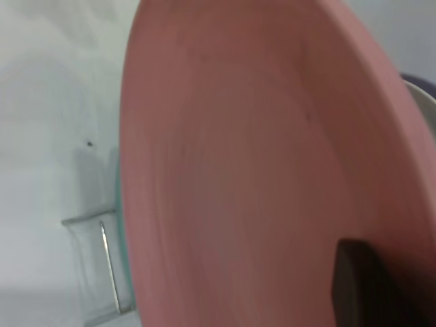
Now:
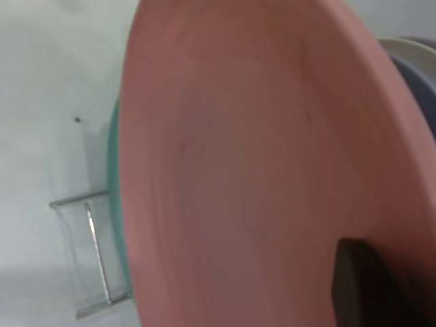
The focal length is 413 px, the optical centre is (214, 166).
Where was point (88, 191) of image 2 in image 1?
[98, 209]
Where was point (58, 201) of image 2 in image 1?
[69, 219]
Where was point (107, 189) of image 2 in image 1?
[115, 208]
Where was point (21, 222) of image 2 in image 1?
[35, 239]
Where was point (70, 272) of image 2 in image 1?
[80, 285]
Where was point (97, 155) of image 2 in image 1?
[105, 177]
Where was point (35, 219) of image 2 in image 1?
[49, 235]
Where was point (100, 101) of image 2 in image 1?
[109, 126]
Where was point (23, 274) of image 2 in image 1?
[37, 288]
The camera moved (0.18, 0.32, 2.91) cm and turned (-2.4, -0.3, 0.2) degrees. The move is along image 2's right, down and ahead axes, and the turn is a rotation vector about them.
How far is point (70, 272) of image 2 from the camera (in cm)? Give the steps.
In image 1: (80, 285)
Lens distortion: small
With the camera's turn undone = (80, 285) rotated by (2.4, 0.3, -0.2) degrees = (84, 267)
Disparity in x = 84 − 70 = 14 px
Pixels from centre = 84 − 214 = -130 px
Depth = (focal length × move right − pixels from centre × move ahead) / disparity = (413 × 0.18 − (-130) × 2.91) / 14 = (74.34 − (-378.3)) / 14 = 452.64 / 14 = 32.3 cm
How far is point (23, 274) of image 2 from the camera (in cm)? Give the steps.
In image 1: (37, 288)
Lens distortion: small
With the camera's turn undone = (37, 288) rotated by (2.4, 0.3, -0.2) degrees = (42, 270)
Disparity in x = 42 − 23 = 19 px
Pixels from centre = 42 − 214 = -172 px
Depth = (focal length × move right − pixels from centre × move ahead) / disparity = (413 × 0.18 − (-172) × 2.91) / 19 = (74.34 − (-500.52)) / 19 = 574.86 / 19 = 30.3 cm
